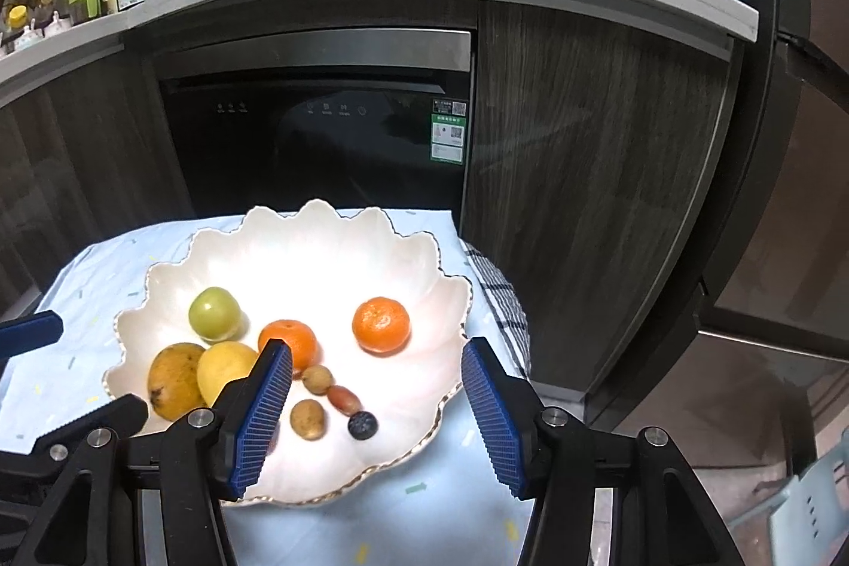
In a horizontally flipped copy of this photo, which side of the blueberry would the lemon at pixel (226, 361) be on: left or right?
a. right
b. left
Answer: a
If the picture loses rows of pixels from its bottom, does the spotted orange fruit at pixel (382, 323) outlast the blueberry?
a. no
b. yes
Answer: b
In pixel coordinates, is x of the spotted orange fruit at pixel (382, 323) minus x of the lemon positive or negative?
a. negative
b. positive
Answer: b
